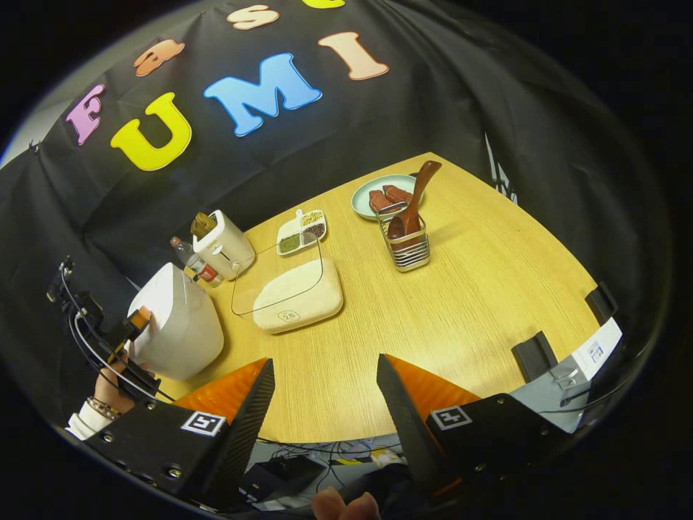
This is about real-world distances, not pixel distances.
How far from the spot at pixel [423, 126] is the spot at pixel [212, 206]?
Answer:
Taking depth into account, the spot at pixel [212, 206] and the spot at pixel [423, 126] are 88.4 centimeters apart.
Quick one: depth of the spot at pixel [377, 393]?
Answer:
The spot at pixel [377, 393] appears at a camera distance of 29.3 centimeters.
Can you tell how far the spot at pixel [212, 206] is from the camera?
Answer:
The spot at pixel [212, 206] is at a depth of 75.4 centimeters.
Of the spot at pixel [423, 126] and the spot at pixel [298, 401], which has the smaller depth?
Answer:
Between the spot at pixel [423, 126] and the spot at pixel [298, 401], the lens is nearest to the spot at pixel [298, 401].
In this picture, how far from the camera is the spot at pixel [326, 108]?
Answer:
Seen from the camera, the spot at pixel [326, 108] lies at a depth of 63.9 centimeters.
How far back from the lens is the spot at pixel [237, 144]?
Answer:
Relative to the camera, the spot at pixel [237, 144] sits at a depth of 64.8 centimeters.
